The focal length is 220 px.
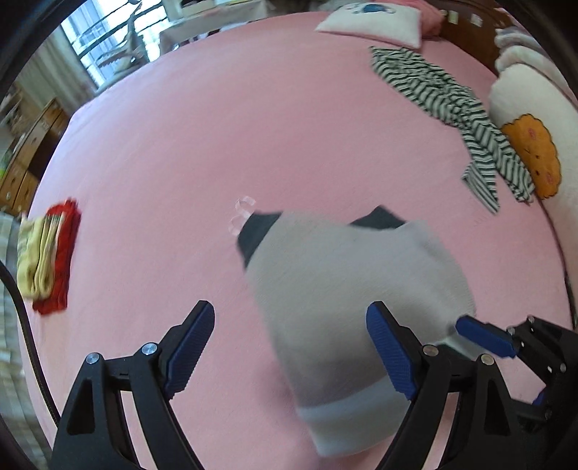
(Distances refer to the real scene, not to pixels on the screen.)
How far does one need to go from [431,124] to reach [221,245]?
47.9cm

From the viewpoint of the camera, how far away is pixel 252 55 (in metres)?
0.501

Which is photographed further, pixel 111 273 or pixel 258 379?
pixel 111 273

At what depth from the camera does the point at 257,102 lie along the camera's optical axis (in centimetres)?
39.7

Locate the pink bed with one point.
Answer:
(216, 126)

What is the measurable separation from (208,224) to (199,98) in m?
0.371

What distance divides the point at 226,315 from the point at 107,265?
24.9 cm

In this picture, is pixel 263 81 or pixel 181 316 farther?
pixel 263 81

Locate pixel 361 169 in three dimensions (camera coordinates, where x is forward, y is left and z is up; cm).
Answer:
(31.6, -11.4, 11.9)

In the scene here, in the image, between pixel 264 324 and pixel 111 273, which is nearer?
pixel 264 324

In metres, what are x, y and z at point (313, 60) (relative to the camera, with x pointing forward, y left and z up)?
(0.457, -0.072, 0.515)

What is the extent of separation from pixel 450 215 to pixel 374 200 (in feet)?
0.447

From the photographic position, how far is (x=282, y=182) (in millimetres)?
316

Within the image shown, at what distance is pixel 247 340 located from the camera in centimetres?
24.1

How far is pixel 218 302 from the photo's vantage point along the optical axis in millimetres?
262

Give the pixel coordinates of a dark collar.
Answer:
(379, 218)

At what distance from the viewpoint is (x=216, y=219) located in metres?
0.304

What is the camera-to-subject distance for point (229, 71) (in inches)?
18.45

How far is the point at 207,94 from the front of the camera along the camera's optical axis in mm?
432
